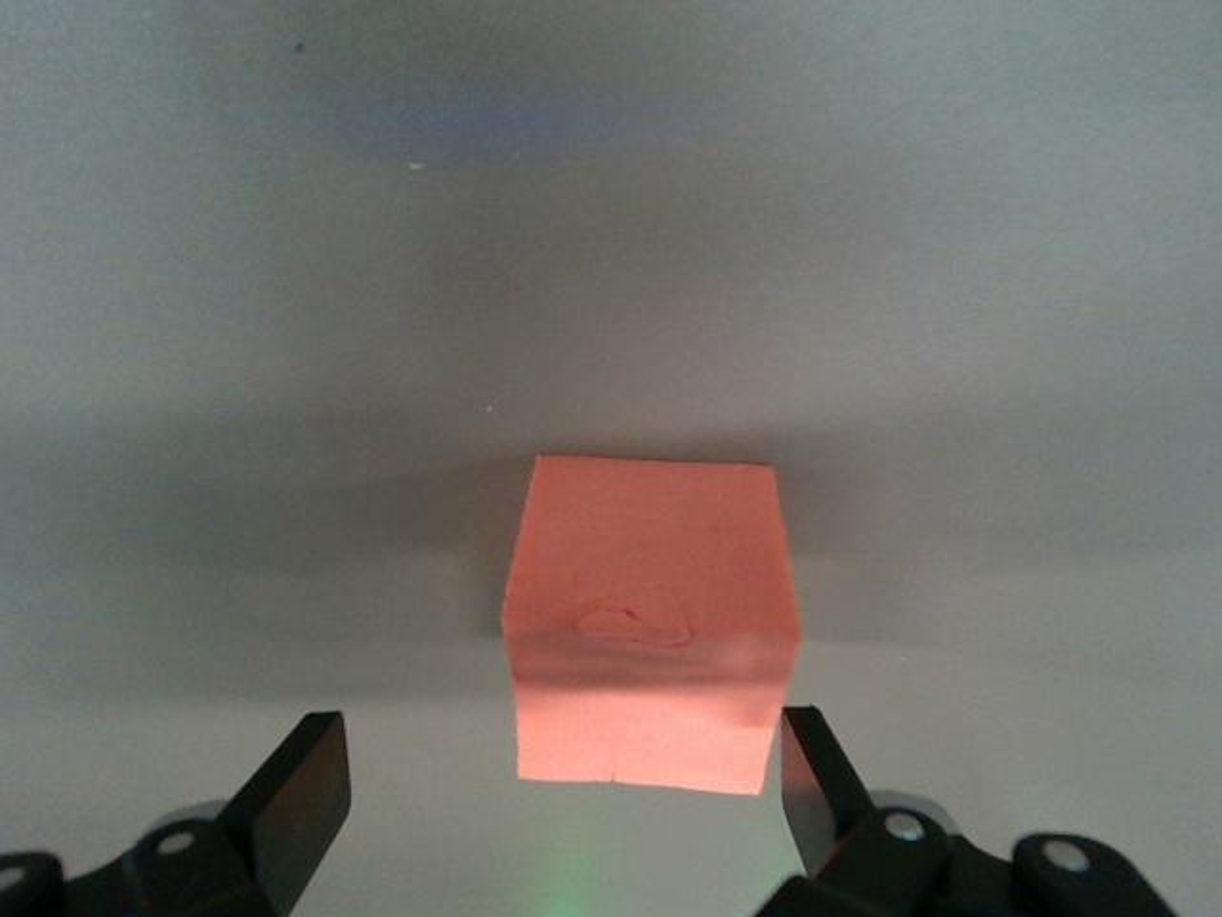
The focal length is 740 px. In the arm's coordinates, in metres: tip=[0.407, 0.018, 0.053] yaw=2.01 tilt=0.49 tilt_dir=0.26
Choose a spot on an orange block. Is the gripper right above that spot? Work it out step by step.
Orange block: at (650, 621)
Going straight down, the gripper lands at: (567, 726)
Offset right in the picture ≈ 0.018 m
Offset up in the picture ≈ 0.031 m
Picture right, in the arm's axes = (cos(yaw), sin(yaw)) = (cos(2.01), sin(2.01)) = (-0.425, 0.905)
Picture up, in the arm's axes = (-sin(yaw), cos(yaw)) = (-0.905, -0.425)
Move = offset right * picture right + offset up * picture up = 0.018 * (-0.425, 0.905) + 0.031 * (-0.905, -0.425) = (-0.036, 0.003) m
Target = tip + move = (0.407, 0.018) + (-0.036, 0.003) = (0.371, 0.021) m
Distance to move = sqrt((-0.036)^2 + 0.003^2) = 0.036 m
Lined up (within 0.02 m)? 0.036 >= 0.02, so no
